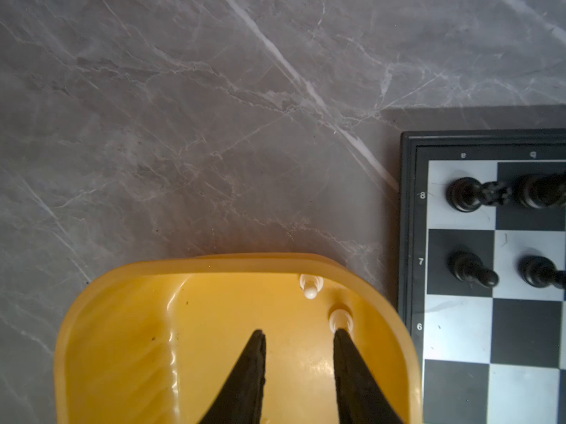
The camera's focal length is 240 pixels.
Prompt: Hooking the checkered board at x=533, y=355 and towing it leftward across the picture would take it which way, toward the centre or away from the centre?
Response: Toward the centre.

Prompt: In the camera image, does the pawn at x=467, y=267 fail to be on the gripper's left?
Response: Yes.

